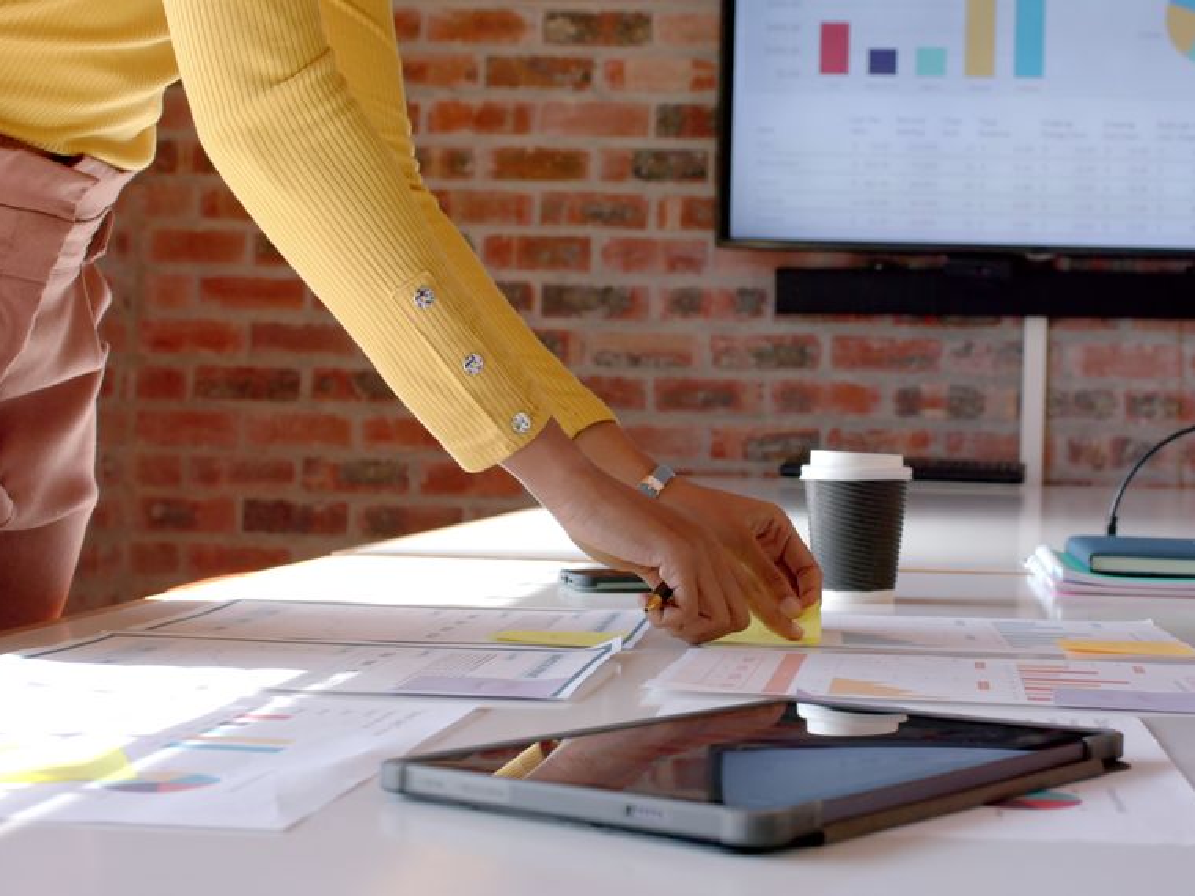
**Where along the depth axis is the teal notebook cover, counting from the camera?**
Roughly 1.71 metres.

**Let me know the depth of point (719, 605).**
Roughly 1.38 metres from the viewpoint.

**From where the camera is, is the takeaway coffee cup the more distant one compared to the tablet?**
yep

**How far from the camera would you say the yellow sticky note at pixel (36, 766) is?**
Approximately 1.05 metres.

